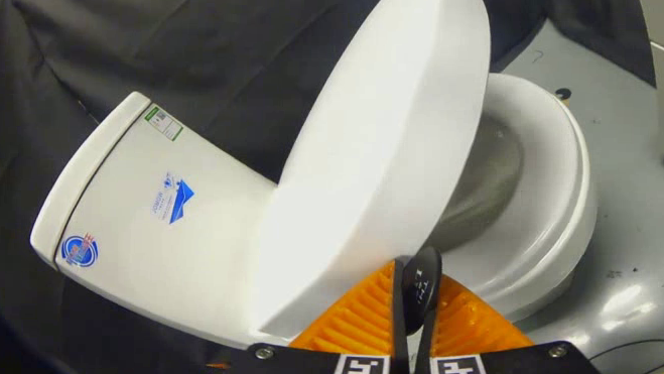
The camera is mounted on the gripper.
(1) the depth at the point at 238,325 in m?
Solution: Around 0.342 m
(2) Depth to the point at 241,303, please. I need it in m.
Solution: Around 0.361 m
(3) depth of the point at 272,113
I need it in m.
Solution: Around 1.056 m
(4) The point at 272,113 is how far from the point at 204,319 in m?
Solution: Around 0.856 m
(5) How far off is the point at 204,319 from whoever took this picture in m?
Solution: Around 0.323 m
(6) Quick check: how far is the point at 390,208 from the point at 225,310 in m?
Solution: Around 0.307 m
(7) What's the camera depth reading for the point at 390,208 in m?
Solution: Around 0.127 m
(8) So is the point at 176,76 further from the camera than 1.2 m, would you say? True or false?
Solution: False
